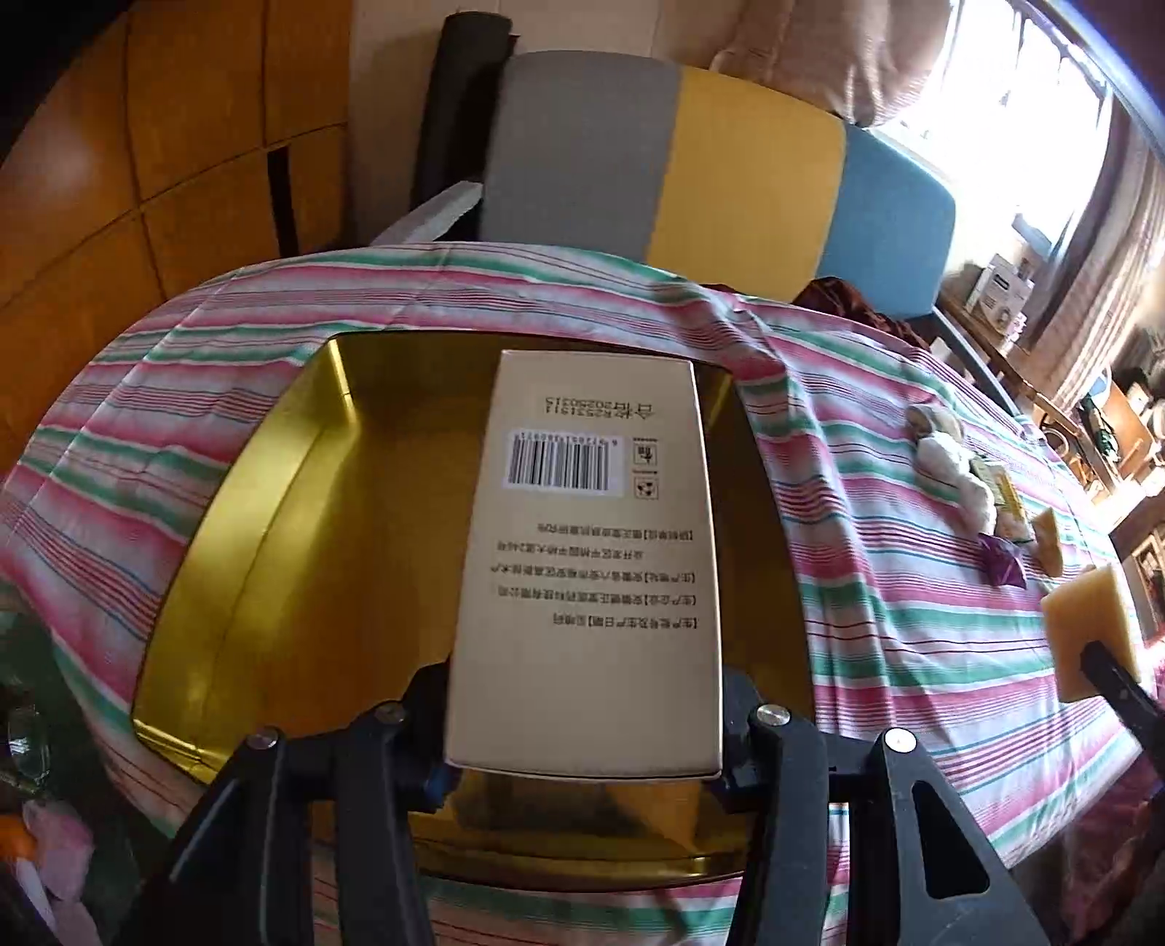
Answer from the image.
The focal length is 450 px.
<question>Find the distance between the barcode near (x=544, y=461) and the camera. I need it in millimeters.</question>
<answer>95</answer>
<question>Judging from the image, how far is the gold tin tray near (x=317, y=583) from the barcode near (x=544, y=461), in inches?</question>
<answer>7.0</answer>
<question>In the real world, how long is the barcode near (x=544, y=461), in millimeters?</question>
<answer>24</answer>
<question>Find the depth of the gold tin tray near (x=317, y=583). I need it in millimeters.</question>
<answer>205</answer>
